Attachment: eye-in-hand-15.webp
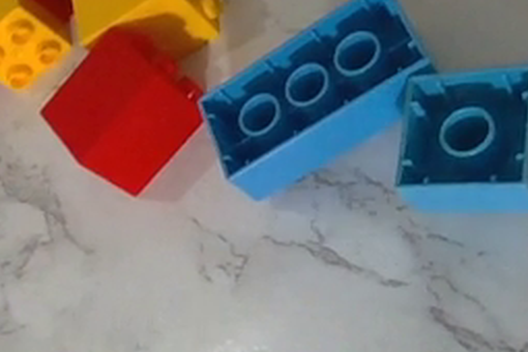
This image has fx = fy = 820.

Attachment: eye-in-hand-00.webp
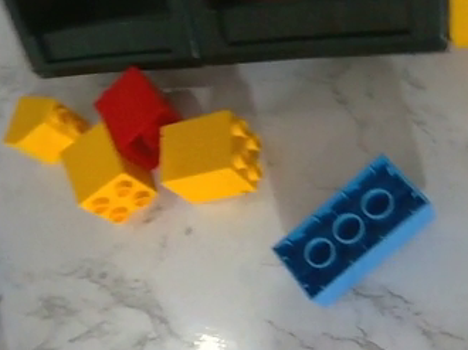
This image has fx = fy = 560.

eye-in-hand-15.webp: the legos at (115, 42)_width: 4.4 centimetres
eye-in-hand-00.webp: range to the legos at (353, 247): 24.0 centimetres
